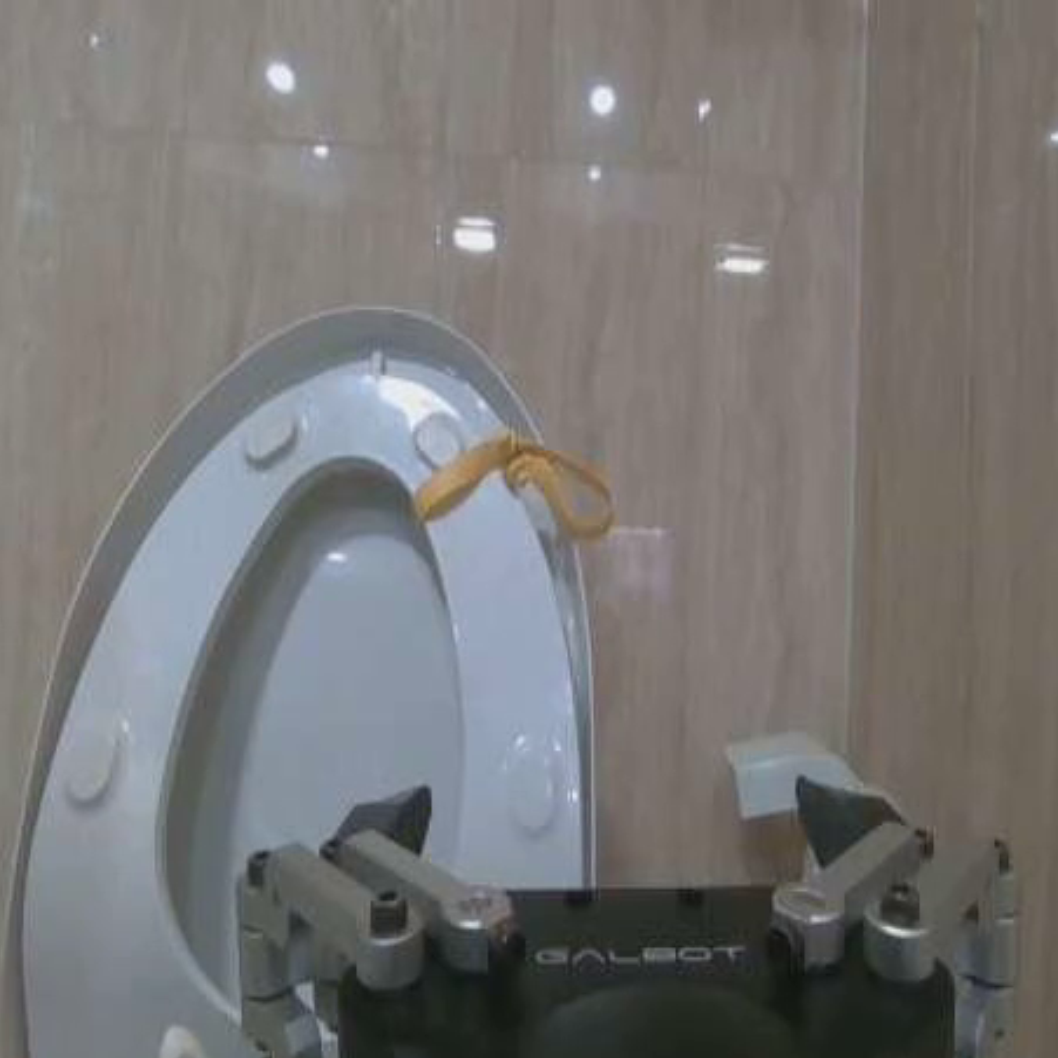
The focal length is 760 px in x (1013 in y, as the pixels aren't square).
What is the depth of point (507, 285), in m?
0.717
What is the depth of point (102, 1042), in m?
0.493
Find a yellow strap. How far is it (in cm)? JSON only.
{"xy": [526, 463], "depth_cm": 54.9}
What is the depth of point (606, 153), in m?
0.726
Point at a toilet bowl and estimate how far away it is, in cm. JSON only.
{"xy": [292, 650], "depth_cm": 57.9}
